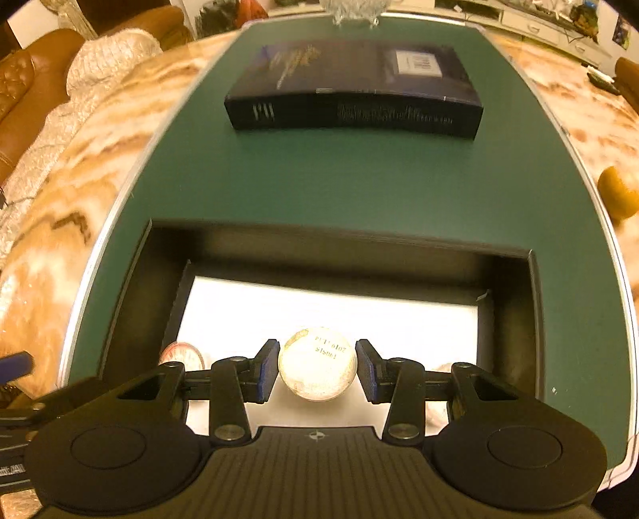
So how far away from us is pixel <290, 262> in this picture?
20.8 centimeters
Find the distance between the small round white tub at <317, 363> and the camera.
13.0 centimeters
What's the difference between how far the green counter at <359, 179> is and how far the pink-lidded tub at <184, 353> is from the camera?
7.7 centimeters
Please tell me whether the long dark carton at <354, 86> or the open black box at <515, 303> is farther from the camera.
The long dark carton
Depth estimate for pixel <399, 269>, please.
19.1 centimeters
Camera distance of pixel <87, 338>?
22.4 centimeters
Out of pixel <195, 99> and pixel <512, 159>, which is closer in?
Pixel <512, 159>
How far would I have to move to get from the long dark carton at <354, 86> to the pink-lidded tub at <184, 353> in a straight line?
27.9 centimeters
